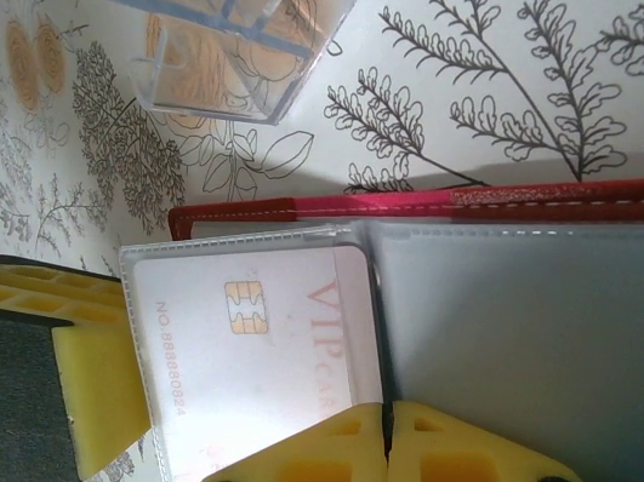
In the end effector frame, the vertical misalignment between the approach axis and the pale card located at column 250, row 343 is 11 millimetres up.
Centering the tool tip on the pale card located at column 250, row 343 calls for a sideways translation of 28 millimetres to the left.
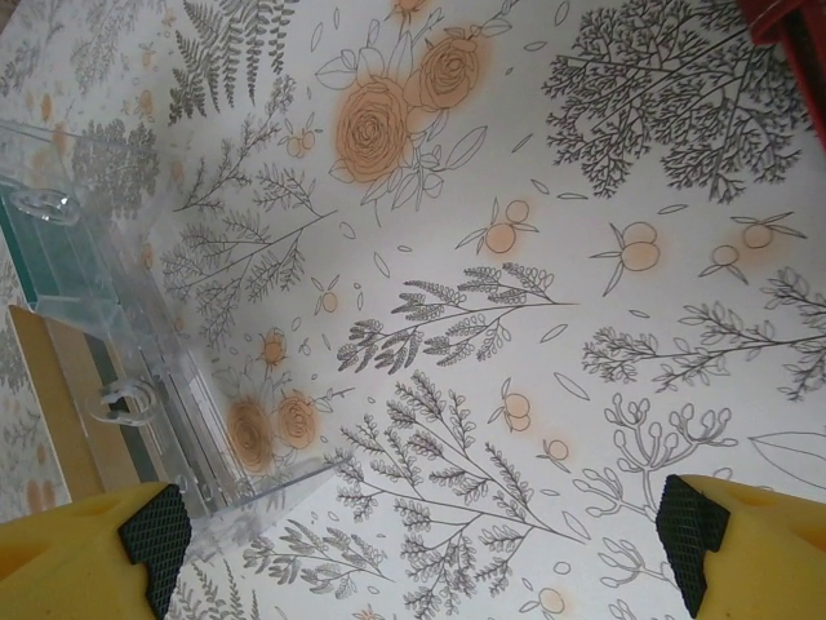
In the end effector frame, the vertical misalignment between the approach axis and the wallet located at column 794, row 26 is 82 millimetres up.
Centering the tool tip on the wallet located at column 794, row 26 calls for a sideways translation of 88 millimetres to the right.
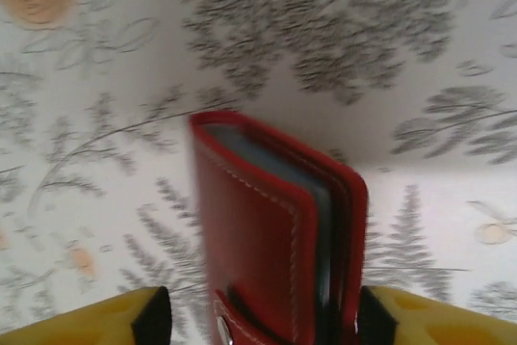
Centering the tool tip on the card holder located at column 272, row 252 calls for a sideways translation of 3 millimetres to the right.
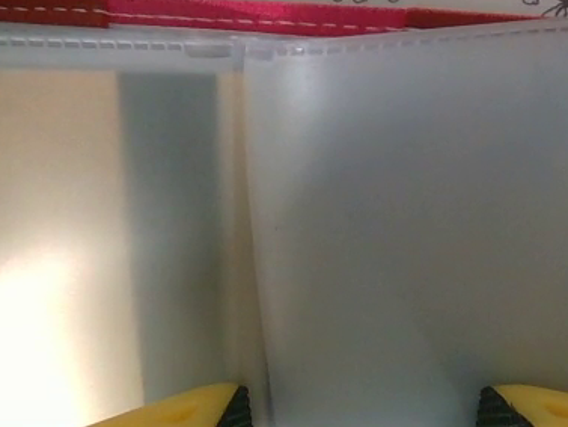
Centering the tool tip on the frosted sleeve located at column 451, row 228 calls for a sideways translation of 11 millimetres to the right.
